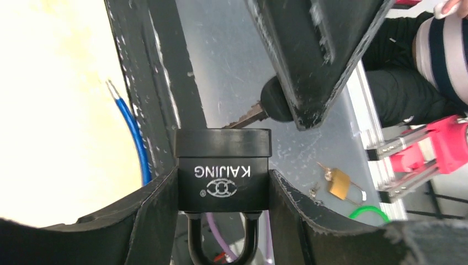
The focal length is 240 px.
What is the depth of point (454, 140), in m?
0.67
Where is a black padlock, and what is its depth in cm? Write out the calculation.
Pixel: (223, 154)
Edge pixels: (178, 171), (268, 169)
Size in pixels = √((268 − 178)² + (171 − 169)²) = 90 px
True size ≈ 4.8 cm
Depth = focal length × true size / size in pixels = 240 × 4.8 / 90 = 12.8 cm
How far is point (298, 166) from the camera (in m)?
0.49
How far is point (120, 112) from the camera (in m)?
0.36
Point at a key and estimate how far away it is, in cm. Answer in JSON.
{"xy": [270, 107], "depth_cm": 12.6}
